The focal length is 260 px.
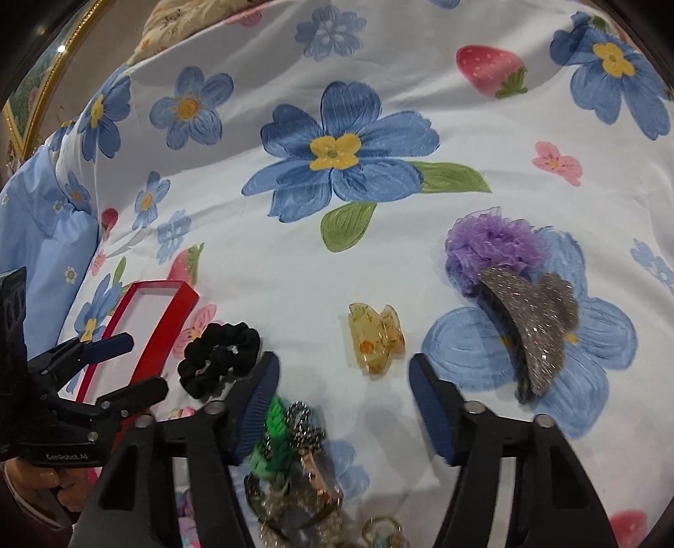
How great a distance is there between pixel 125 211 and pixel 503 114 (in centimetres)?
81.5

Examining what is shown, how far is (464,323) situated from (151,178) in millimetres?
625

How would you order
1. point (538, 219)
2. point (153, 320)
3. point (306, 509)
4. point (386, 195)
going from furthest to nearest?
point (153, 320)
point (386, 195)
point (538, 219)
point (306, 509)

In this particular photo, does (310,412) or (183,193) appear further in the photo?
(183,193)

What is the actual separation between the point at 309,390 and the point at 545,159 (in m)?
0.377

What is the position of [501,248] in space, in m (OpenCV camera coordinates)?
(0.113, -0.028, 0.158)

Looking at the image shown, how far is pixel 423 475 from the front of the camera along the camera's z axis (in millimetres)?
113

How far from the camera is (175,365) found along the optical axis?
222mm

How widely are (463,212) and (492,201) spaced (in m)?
0.038

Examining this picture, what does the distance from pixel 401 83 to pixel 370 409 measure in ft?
1.354

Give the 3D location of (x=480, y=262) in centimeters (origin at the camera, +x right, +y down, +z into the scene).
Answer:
(9.7, -1.9, 16.4)

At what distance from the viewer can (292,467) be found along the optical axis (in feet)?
0.406

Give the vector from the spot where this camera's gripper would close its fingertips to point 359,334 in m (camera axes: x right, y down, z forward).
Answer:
(0.009, -0.009, 0.029)

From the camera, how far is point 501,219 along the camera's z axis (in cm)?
16.7

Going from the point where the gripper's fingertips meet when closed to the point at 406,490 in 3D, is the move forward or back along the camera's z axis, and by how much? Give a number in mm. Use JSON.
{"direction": "back", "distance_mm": 19}

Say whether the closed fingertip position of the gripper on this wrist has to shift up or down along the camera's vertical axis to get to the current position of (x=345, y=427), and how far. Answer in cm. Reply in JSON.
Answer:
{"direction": "down", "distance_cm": 5.0}

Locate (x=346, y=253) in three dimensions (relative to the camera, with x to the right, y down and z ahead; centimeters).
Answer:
(0.3, -3.2, 22.8)

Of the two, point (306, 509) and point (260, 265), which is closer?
point (306, 509)

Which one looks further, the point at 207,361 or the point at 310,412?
the point at 207,361

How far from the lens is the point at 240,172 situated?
1.231 feet

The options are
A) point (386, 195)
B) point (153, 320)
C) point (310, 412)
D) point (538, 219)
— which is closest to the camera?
point (310, 412)

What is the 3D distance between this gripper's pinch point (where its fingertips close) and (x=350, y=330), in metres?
0.045

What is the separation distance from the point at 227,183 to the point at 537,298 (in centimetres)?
43.8

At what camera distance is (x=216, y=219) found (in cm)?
33.6

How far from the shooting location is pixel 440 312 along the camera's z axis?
6.90 inches

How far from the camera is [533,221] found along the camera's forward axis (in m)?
0.187

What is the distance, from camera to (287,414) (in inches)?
6.30
